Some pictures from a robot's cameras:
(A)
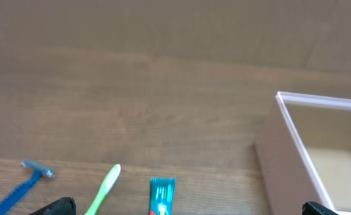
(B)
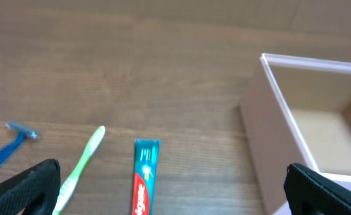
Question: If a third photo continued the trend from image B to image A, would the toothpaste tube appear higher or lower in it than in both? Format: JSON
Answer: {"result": "lower"}

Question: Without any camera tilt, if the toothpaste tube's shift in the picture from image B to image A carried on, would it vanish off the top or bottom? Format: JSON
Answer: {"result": "bottom"}

